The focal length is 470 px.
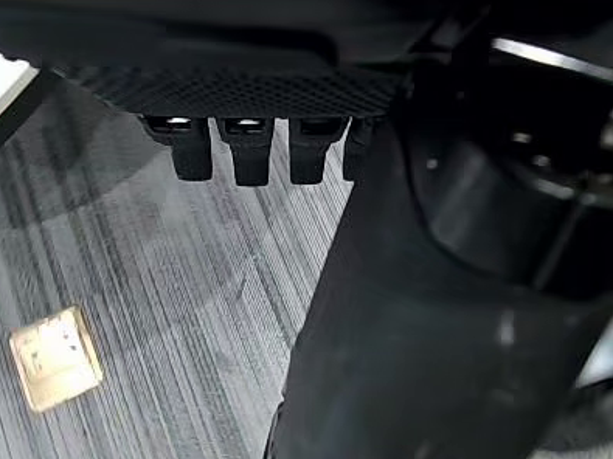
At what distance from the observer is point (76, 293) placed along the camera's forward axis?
26.32 inches

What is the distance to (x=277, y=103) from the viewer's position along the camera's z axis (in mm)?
79

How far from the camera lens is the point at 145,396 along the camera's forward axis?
63.4cm

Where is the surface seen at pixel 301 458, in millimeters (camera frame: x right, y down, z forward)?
(-1, 39, 80)

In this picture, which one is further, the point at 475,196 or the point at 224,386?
the point at 224,386

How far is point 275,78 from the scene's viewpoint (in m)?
0.070

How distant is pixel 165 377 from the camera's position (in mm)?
636

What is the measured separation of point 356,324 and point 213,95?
0.142 ft

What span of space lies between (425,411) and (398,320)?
1.4cm

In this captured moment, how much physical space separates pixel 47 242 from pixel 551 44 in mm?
757

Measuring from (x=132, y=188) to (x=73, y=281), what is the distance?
16.0 cm

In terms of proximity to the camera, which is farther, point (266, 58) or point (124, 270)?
point (124, 270)

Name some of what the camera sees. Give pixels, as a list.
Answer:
- small square brass plate (56, 360)

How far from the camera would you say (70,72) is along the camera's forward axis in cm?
6.8

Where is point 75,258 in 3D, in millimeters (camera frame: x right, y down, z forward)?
(-339, 42, 679)

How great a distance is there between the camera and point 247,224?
664 millimetres

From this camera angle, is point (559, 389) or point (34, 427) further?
point (34, 427)

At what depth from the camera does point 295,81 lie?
0.070 meters
